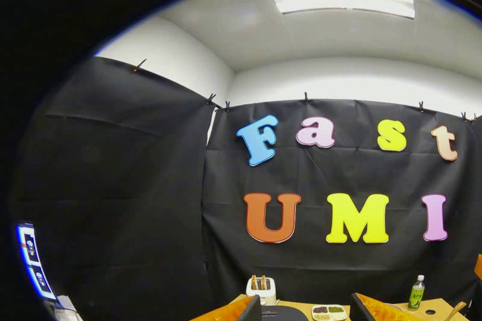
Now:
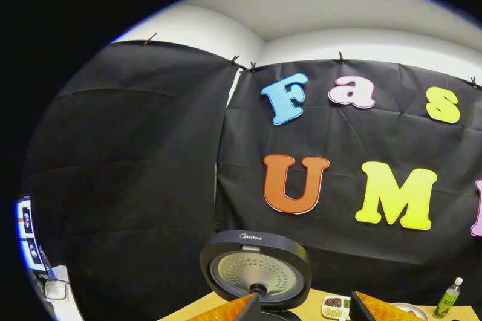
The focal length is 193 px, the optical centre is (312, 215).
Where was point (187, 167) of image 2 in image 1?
[177, 205]
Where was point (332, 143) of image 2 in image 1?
[301, 180]
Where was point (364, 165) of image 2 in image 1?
[329, 197]
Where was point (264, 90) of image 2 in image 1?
[240, 132]
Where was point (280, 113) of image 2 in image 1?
[255, 155]
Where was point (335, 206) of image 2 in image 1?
[308, 233]
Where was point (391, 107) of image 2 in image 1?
[348, 143]
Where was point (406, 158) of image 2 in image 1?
[362, 187]
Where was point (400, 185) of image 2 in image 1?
[359, 210]
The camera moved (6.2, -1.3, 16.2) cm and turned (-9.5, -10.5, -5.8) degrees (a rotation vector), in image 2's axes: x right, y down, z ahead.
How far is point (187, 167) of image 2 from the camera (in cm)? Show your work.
In image 1: (177, 205)
Lens distortion: too large to triangulate
Depth by eye: about 74.1 cm
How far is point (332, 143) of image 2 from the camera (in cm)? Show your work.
In image 1: (301, 180)
Lens distortion: too large to triangulate
Depth by eye: about 78.9 cm
